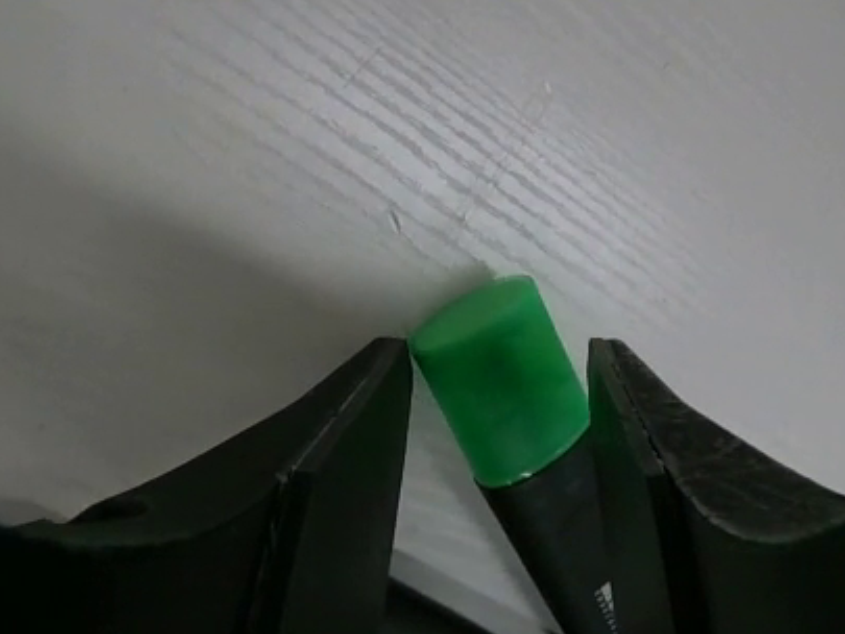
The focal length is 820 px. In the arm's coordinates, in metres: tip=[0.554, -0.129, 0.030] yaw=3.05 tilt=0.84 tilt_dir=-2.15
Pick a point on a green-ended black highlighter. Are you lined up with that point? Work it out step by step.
Green-ended black highlighter: pixel (501, 376)
Spot straight below the gripper: (495, 353)
Offset right in the picture: about -0.001 m
Offset up in the picture: about -0.003 m
Picture right, in the arm's axes = (cos(yaw), sin(yaw)) = (cos(3.05), sin(3.05)) = (-0.996, 0.091)
Picture up, in the arm's axes = (-sin(yaw), cos(yaw)) = (-0.091, -0.996)
Move = offset right * picture right + offset up * picture up = -0.001 * (-0.996, 0.091) + (-0.003) * (-0.091, -0.996) = (0.001, 0.003) m
Goal = tip + move = (0.554, -0.129) + (0.001, 0.003) = (0.555, -0.126) m
Length of the move = sqrt(0.001^2 + 0.003^2) = 0.003 m
Lined up (within 0.02 m)? 0.003 < 0.02, so yes
